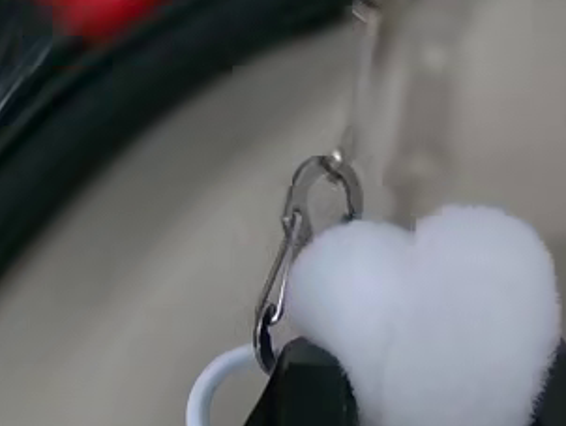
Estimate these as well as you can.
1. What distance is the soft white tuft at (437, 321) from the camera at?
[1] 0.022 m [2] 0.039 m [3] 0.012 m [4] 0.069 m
[4]
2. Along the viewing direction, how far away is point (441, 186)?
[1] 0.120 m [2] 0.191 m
[1]
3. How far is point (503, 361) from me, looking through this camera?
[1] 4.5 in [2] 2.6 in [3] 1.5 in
[2]
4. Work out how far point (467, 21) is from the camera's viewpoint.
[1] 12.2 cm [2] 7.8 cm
[1]
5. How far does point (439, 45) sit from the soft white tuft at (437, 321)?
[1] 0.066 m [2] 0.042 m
[1]
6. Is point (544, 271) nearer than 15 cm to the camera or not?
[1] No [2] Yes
[2]
